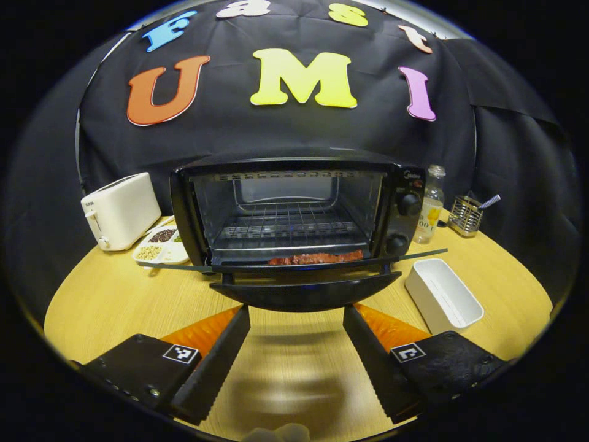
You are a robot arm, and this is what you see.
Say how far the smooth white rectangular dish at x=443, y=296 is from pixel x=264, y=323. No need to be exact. approximately 0.26 metres
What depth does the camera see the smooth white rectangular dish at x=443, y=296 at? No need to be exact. approximately 0.21 metres
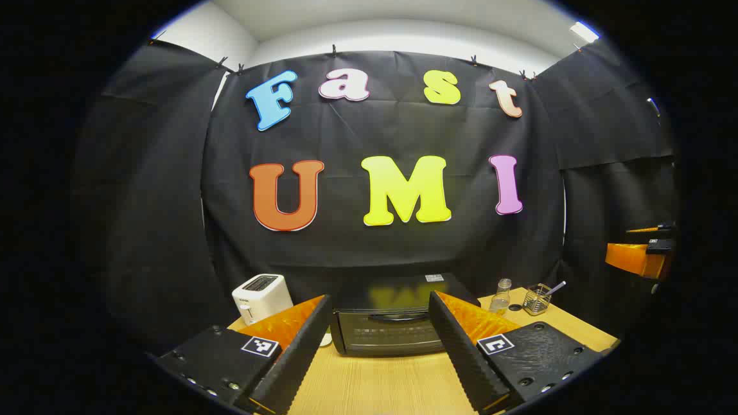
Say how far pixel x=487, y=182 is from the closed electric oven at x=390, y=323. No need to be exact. approximately 0.70 metres
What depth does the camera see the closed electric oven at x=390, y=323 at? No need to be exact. approximately 0.36 metres
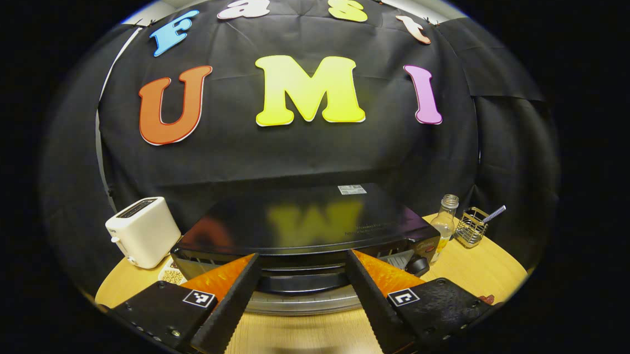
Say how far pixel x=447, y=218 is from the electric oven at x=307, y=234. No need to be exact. approximately 0.27 metres
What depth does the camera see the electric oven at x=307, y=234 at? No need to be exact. approximately 0.17 metres
